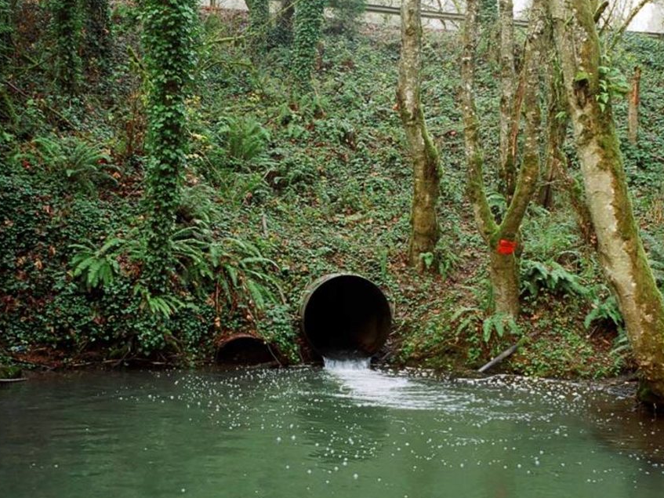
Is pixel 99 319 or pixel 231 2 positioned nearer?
pixel 99 319

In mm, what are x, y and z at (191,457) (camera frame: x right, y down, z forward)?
(-1331, 1978, 6473)

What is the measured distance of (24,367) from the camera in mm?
10675

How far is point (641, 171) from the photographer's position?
20.6 meters

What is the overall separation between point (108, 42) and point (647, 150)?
16670 millimetres

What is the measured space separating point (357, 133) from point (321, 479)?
1669 centimetres

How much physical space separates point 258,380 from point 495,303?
15.3 ft

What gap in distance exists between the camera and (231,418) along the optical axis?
26.8 ft

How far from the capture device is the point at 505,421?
840cm

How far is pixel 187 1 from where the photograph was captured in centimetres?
1275

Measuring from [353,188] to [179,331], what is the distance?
26.4 feet

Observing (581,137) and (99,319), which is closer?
(581,137)

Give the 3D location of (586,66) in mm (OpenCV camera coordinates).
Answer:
(3050, -2185, 8297)

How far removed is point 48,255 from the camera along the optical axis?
40.1 feet

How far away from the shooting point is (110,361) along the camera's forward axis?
450 inches

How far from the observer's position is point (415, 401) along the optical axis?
9.51m

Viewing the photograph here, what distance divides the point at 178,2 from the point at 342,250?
6.31 m

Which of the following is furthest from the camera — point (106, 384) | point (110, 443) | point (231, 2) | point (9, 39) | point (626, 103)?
point (231, 2)

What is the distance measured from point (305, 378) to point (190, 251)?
346 cm

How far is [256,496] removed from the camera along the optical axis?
5437mm

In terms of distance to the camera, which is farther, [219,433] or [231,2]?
[231,2]

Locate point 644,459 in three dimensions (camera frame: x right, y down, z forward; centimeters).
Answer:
(312, 210, 683)

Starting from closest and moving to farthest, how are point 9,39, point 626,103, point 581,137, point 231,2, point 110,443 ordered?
1. point 110,443
2. point 581,137
3. point 9,39
4. point 626,103
5. point 231,2
